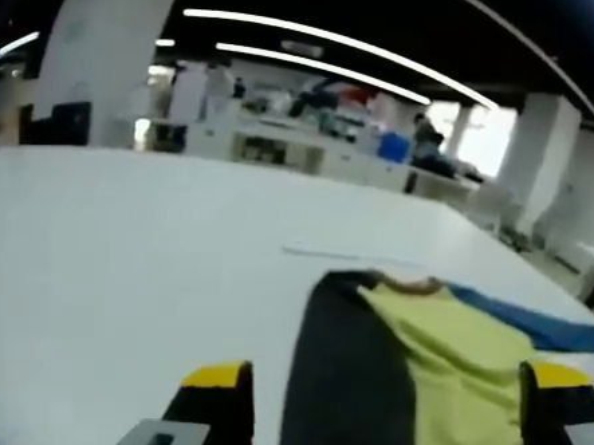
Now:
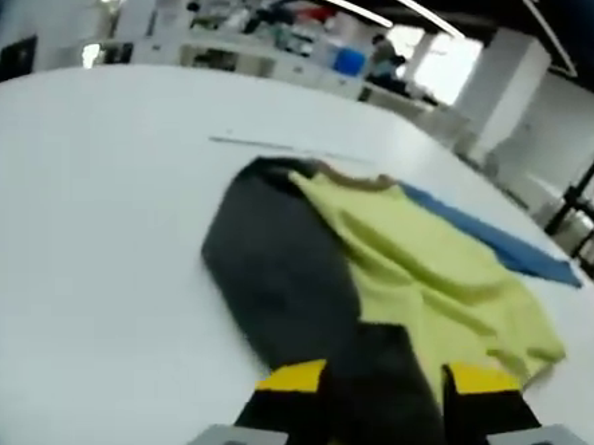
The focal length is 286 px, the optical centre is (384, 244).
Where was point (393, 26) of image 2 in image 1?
[431, 102]
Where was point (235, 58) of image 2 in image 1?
[284, 145]
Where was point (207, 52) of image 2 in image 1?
[257, 137]
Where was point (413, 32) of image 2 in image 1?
[450, 107]
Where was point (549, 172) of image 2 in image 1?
[592, 234]
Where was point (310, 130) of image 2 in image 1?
[367, 236]
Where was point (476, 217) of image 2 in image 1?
[516, 305]
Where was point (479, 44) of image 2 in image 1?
[513, 113]
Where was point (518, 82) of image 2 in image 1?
[554, 144]
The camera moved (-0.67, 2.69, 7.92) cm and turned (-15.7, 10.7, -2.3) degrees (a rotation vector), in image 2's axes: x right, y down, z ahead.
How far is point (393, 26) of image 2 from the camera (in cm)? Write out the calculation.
Same point in image 1: (431, 102)
Lens distortion: too large to triangulate
Estimated depth ~ 495.5 cm
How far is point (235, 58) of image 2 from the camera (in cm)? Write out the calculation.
Same point in image 1: (284, 145)
Lens distortion: too large to triangulate
Estimated depth ~ 321.8 cm
